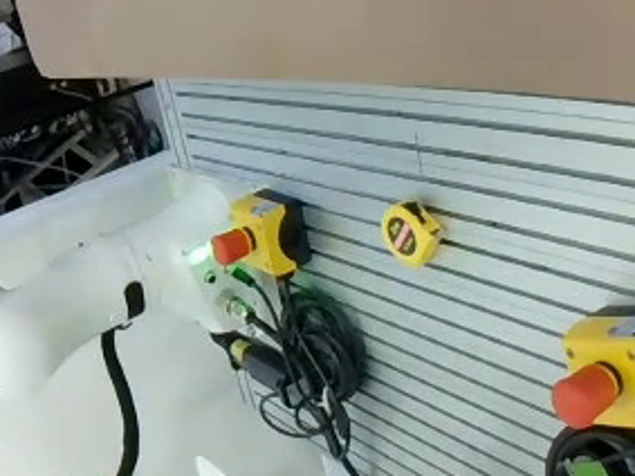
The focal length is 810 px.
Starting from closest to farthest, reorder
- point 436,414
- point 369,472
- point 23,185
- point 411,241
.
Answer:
point 411,241
point 436,414
point 369,472
point 23,185

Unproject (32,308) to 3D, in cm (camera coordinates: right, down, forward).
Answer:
(-32.3, 7.9, 88.5)

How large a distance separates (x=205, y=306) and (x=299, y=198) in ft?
0.683

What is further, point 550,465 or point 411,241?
point 411,241

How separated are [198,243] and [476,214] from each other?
1.341 ft

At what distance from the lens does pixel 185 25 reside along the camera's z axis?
701mm

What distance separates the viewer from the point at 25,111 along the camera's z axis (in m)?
3.032

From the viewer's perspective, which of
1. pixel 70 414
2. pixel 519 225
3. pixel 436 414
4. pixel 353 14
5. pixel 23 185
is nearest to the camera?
pixel 353 14

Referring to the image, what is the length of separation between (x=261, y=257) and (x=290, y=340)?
14.2cm

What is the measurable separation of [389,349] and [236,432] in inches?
34.01

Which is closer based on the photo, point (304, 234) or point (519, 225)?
point (519, 225)

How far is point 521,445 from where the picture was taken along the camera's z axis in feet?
2.565

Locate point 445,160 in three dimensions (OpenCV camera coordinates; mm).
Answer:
(113, -69, 714)

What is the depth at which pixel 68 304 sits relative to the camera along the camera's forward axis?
922 mm

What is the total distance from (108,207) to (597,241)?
1.659 metres

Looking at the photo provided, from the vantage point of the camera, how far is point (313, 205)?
91.6cm

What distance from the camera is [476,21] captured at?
1.437 feet

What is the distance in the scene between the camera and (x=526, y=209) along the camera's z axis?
0.656 metres

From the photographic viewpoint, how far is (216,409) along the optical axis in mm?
1670

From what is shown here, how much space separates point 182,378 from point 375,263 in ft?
2.891

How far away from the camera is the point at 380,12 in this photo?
0.497m

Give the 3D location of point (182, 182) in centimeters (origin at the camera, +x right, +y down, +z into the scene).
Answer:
(-18.7, -7.7, 112.5)

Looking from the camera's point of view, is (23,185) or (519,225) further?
(23,185)
